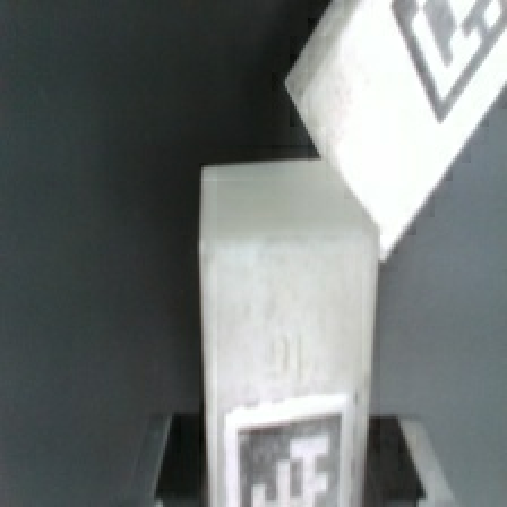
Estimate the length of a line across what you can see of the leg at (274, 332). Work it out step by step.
Real size ≈ 3.2 cm
Opposite edges: (202, 332), (372, 332)
Apparent size = 372 - 202 = 170 px
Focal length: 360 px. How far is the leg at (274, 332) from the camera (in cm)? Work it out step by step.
Distance from the camera = focal length · real size / apparent size = 360 · 3.2 / 170 = 6.8 cm
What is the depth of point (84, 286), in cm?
12.0
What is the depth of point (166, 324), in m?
0.124
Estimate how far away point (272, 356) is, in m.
0.067
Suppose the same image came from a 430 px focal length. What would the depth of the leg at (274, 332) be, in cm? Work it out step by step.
Distance from the camera = focal length · real size / apparent size = 430 · 3.2 / 170 = 8.1 cm
